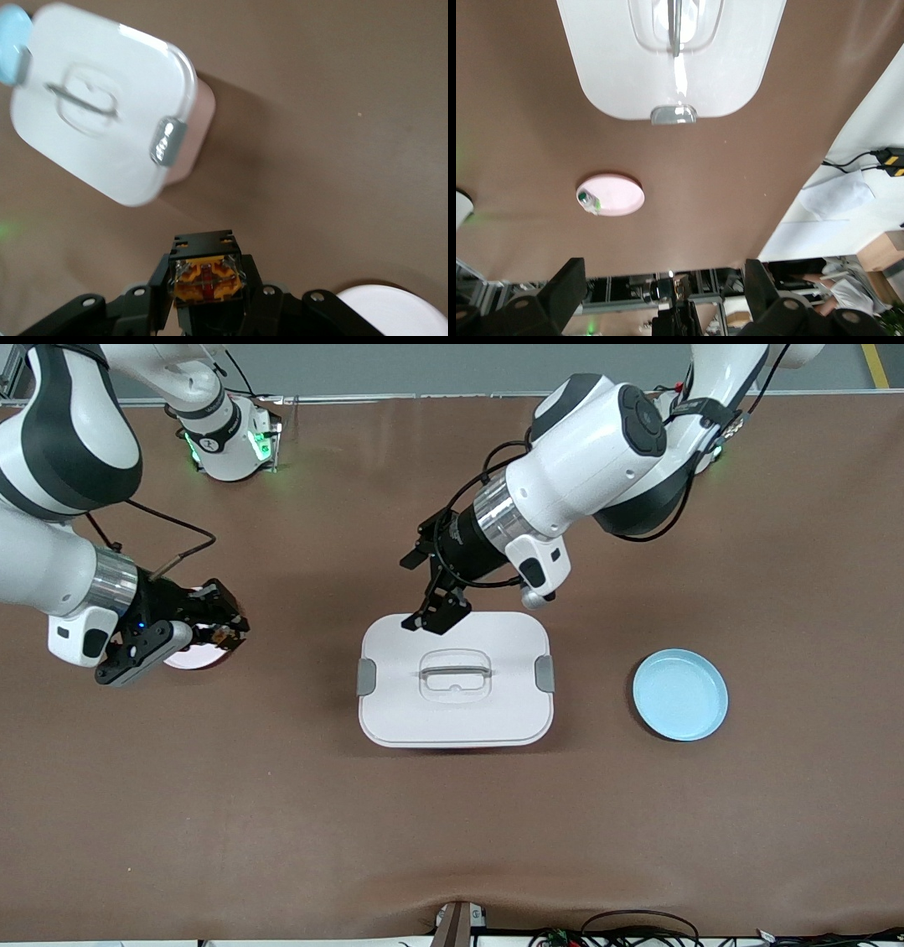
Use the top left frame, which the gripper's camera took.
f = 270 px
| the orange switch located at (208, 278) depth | 127mm |
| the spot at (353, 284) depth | 429mm |
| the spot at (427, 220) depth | 388mm |
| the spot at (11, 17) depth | 668mm |
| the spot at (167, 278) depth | 135mm |
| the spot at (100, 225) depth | 617mm |
